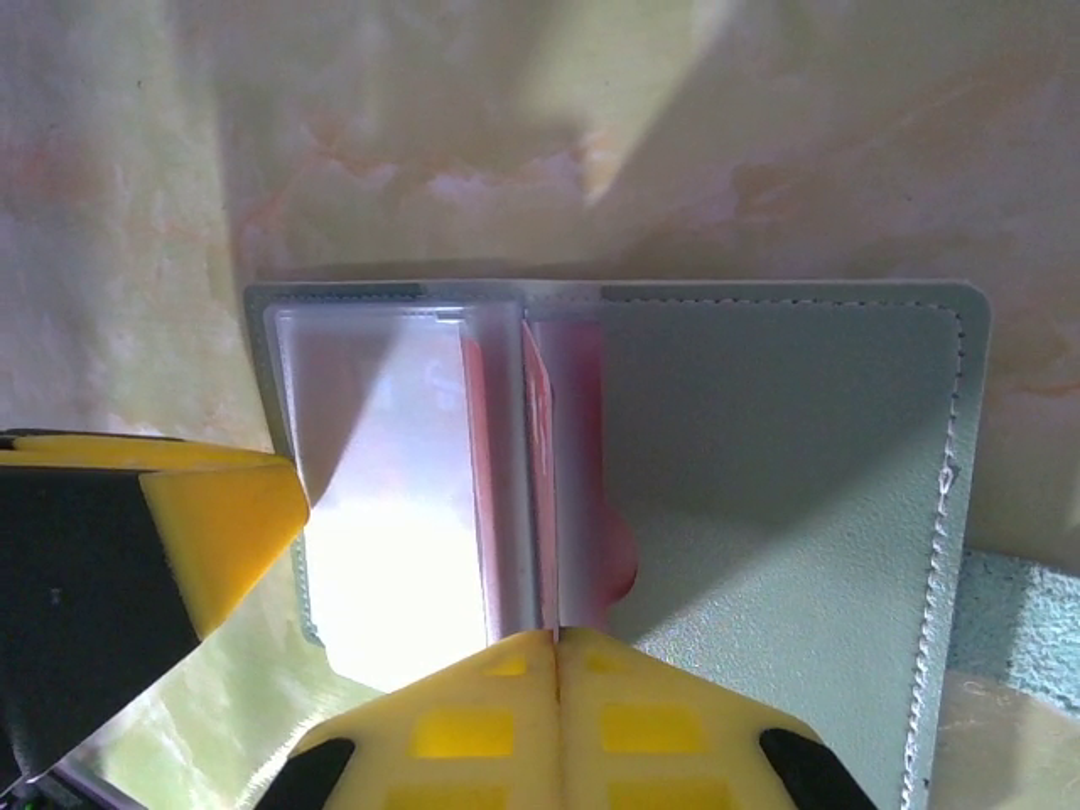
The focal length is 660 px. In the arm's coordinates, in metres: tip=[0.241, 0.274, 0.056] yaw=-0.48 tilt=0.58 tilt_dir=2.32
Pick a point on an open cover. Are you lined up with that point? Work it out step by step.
Open cover: at (793, 508)
Spot straight below the gripper: (659, 557)
Error right in the picture ≈ 0.022 m
Error up in the picture ≈ 0.014 m
Picture right, in the arm's axes = (cos(yaw), sin(yaw)) = (cos(-0.48), sin(-0.48)) = (0.887, -0.462)
Picture up, in the arm's axes = (-sin(yaw), cos(yaw)) = (0.462, 0.887)
Move = error right * picture right + error up * picture up = 0.022 * (0.887, -0.462) + 0.014 * (0.462, 0.887) = (0.026, 0.002) m
Target = tip + move = (0.241, 0.274) + (0.026, 0.002) = (0.267, 0.276) m
Distance to move = sqrt(0.026^2 + 0.002^2) = 0.026 m
Lined up (within 0.02 m)? 0.026 >= 0.02, so no
